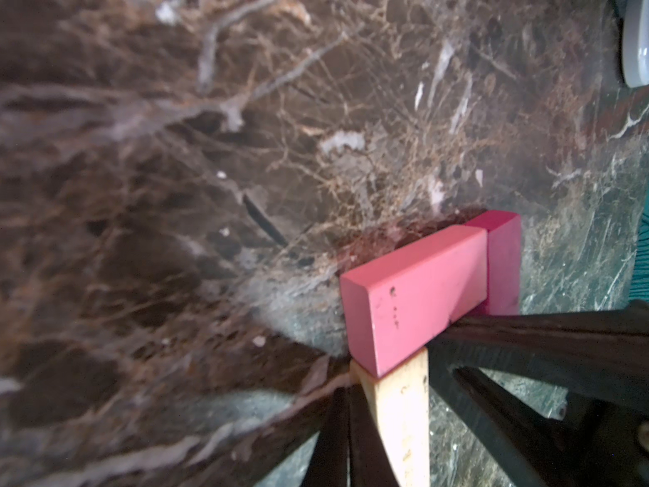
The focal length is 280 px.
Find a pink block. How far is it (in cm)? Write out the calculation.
Position in the image: (415, 290)
Edges: (399, 248), (437, 334)
Apparent size = √((437 − 399)² + (334 − 248)²) = 94 px
Actual size ≈ 3.1 cm
Depth = focal length × actual size / apparent size = 280 × 3.1 / 94 = 9.2 cm
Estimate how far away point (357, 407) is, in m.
0.081
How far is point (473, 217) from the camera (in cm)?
12.8
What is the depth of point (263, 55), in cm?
6.6
